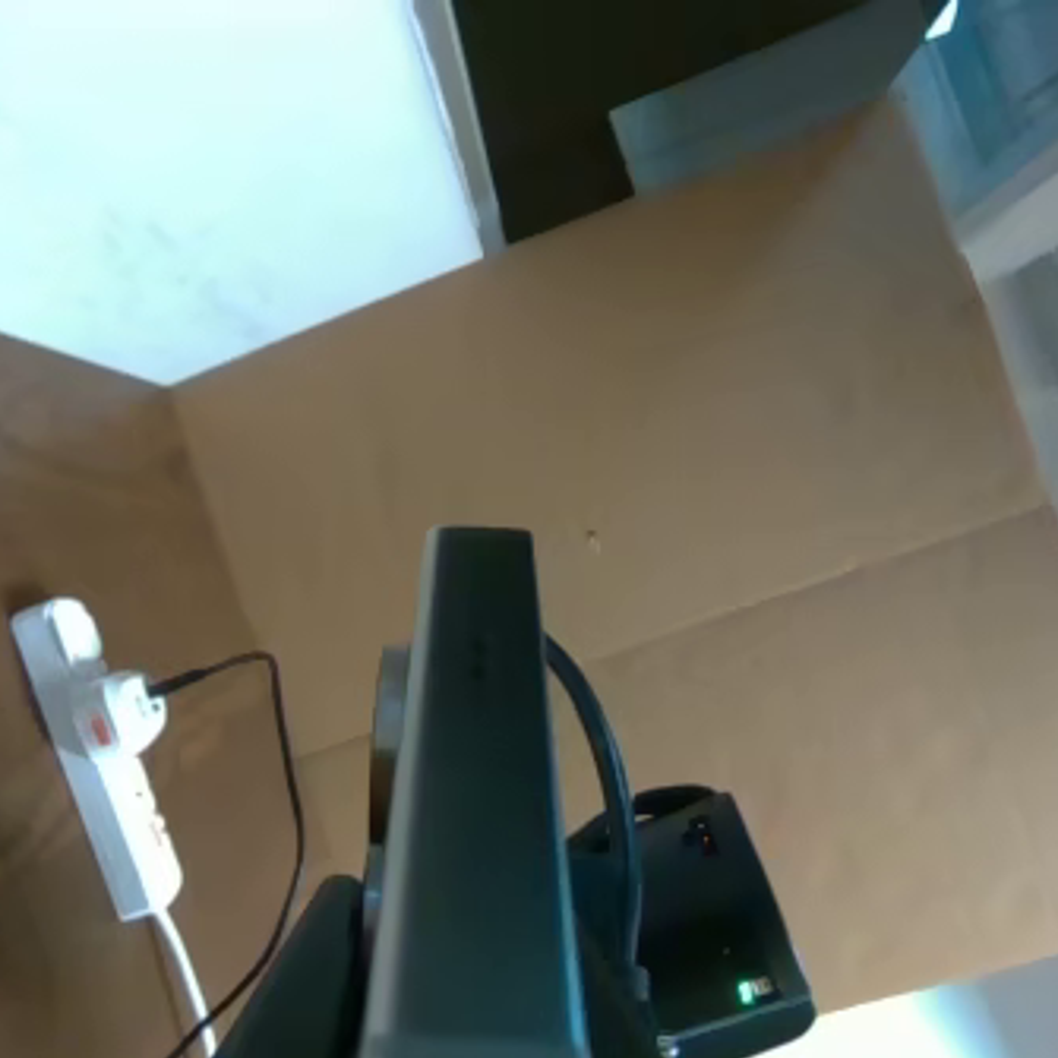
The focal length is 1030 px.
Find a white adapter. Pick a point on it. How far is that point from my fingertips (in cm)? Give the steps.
Where the fingertips would meet: pixel (430, 932), depth: about 9.5 cm
White adapter: pixel (99, 709), depth: about 61.3 cm
Forward = object depth - fingertip depth = 61.3 - 9.5 = 51.8 cm
Right of the fingertips: about -20.3 cm
Down from the fingertips: about 5.0 cm
Straight-line distance = sqrt(forward^2 + right^2 + down^2) = sqrt(51.8^2 + (-20.3)^2 + 5.0^2) = 55.9 cm
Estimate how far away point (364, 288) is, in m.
0.980
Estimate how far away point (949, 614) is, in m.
0.958
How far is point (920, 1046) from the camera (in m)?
3.418
